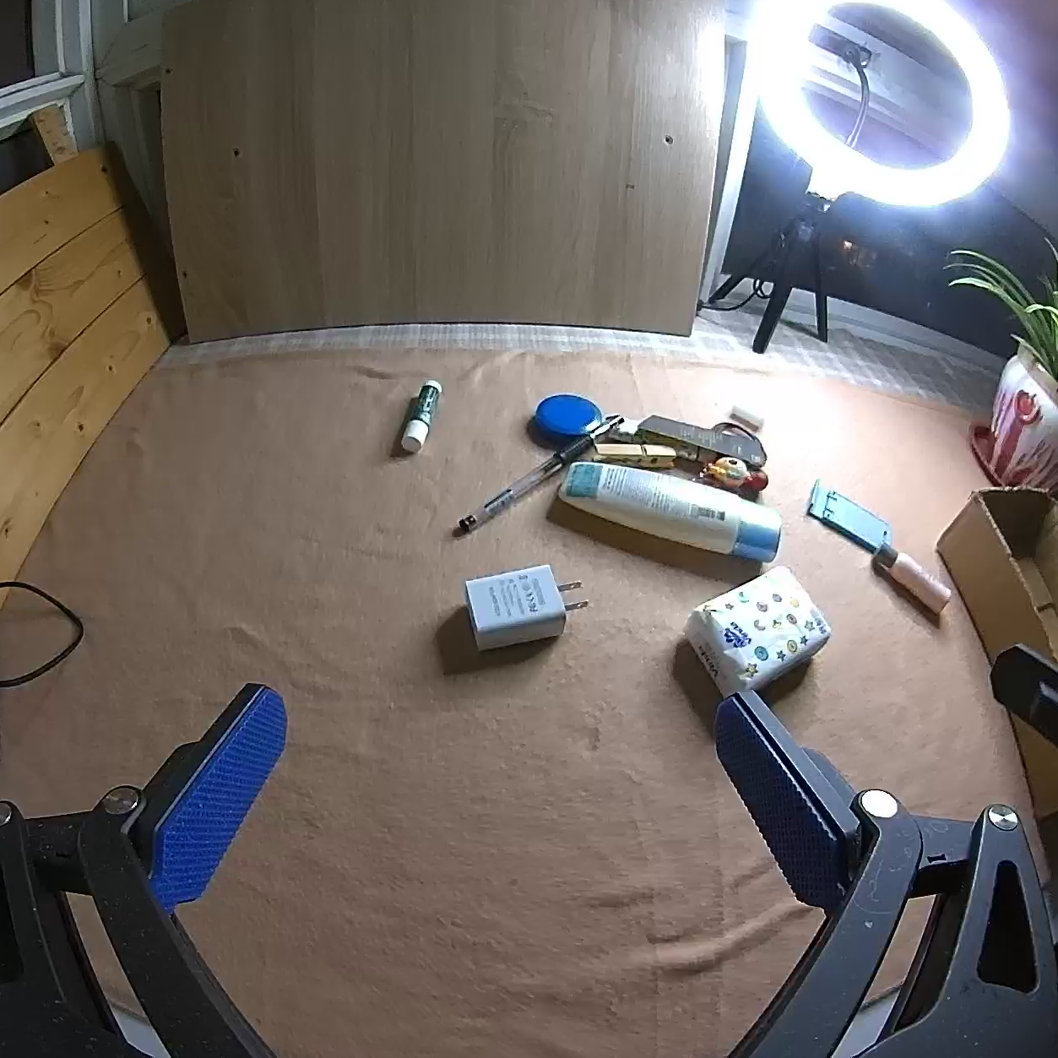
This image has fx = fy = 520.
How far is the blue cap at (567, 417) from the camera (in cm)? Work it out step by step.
Actual size: about 5.1 cm
Edge pixels: (534, 417), (602, 417)
Size in pixels = 602 - 534 = 68 px
Depth = focal length * actual size / size in pixels = 520 * 5.1 / 68 = 39.0 cm
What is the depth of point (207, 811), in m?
0.070
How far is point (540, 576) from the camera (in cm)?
27.2
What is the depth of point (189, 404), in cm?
40.6
